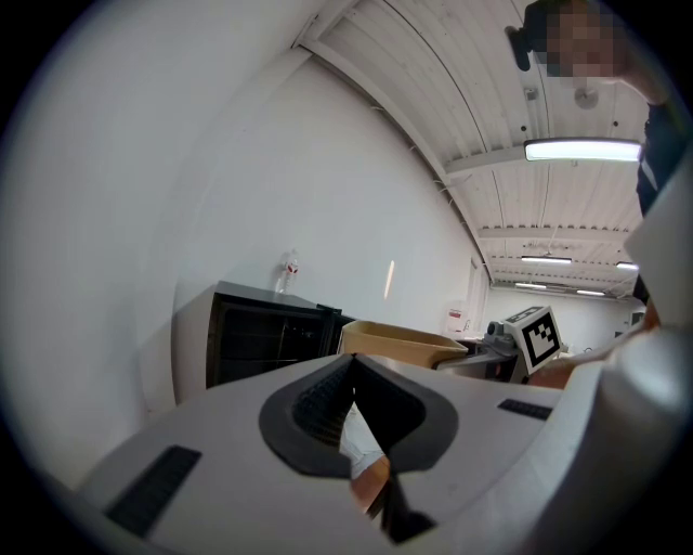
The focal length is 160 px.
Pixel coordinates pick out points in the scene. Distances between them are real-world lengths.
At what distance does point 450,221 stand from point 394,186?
1.47 metres

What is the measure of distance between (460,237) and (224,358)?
329.6 cm

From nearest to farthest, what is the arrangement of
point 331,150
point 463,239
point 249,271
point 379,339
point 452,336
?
point 379,339 → point 249,271 → point 331,150 → point 452,336 → point 463,239

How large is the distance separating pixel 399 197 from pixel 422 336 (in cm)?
135.9

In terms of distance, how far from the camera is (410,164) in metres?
1.44

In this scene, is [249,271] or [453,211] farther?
[453,211]

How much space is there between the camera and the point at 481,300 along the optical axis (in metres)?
4.37

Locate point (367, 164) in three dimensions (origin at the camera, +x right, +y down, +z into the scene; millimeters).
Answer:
(137, -831, 1075)

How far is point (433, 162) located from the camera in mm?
1477

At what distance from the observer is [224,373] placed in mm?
363

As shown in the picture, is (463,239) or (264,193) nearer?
(264,193)

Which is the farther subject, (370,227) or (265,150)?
(370,227)

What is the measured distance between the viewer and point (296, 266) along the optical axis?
761 mm

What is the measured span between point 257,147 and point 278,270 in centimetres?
62.9

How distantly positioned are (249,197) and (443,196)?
2.35 m

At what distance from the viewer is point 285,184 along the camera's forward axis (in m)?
0.74

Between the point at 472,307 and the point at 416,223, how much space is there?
12.404ft

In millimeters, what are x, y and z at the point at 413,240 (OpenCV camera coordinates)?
(614, -343, 1495)

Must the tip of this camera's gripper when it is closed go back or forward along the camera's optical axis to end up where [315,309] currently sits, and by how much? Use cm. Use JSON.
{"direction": "forward", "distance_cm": 41.4}

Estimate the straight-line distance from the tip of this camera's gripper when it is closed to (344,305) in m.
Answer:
0.94

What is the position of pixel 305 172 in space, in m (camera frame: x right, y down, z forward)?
(-0.240, -0.570, 0.802)

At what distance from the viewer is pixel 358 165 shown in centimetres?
102.7

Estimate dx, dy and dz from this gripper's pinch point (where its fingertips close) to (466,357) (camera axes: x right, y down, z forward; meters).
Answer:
(0.136, 0.047, 0.054)

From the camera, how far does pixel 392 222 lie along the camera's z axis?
1285 mm

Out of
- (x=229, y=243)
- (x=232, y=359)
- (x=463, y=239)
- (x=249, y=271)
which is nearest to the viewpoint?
(x=232, y=359)

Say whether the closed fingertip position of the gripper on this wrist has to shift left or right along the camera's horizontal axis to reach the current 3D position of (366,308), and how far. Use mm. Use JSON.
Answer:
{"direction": "right", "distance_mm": 117}

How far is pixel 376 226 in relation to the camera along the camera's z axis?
116.8 centimetres
